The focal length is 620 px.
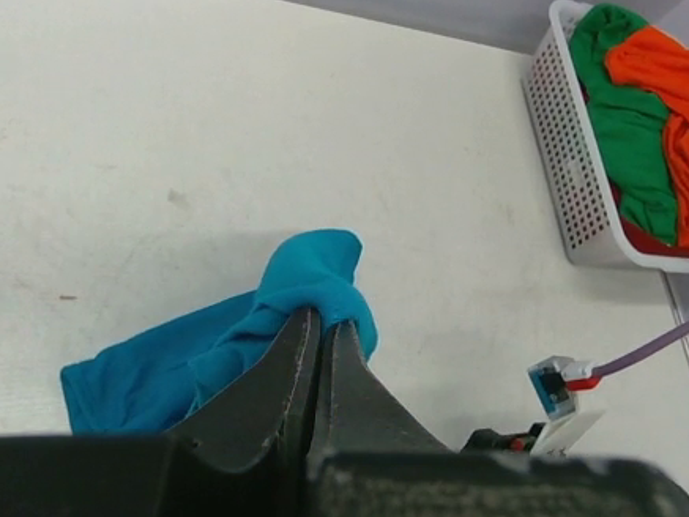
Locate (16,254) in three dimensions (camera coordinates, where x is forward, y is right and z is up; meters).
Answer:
(0.483, -0.258, 0.003)

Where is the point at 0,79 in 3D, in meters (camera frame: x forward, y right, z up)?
(0.529, -0.296, 0.154)

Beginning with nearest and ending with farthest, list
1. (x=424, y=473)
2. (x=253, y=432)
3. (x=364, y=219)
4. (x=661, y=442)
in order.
(x=424, y=473) < (x=253, y=432) < (x=364, y=219) < (x=661, y=442)

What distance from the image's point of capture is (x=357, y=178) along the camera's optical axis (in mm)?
652

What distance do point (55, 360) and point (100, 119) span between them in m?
0.220

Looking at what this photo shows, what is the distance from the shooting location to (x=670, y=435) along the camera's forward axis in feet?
2.347

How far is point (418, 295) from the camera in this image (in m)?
0.631

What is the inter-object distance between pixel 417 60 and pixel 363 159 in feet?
0.584

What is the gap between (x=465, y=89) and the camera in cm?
77.3

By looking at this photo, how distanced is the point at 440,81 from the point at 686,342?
0.458 metres

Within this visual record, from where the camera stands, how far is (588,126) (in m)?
0.671

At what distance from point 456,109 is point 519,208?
14.2cm

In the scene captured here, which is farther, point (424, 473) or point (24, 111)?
point (24, 111)

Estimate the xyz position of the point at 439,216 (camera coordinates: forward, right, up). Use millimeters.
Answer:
(680, 103, 46)

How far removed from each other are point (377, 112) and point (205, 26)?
0.672 ft

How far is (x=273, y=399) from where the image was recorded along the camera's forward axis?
0.091m

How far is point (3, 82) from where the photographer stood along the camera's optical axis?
52.9 cm

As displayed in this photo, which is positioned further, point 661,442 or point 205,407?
point 661,442

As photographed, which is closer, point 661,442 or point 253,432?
point 253,432

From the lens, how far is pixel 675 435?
2.356 feet

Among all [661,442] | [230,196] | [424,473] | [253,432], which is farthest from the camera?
[661,442]

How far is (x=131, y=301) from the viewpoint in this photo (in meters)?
0.508

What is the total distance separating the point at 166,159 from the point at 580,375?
0.395 m
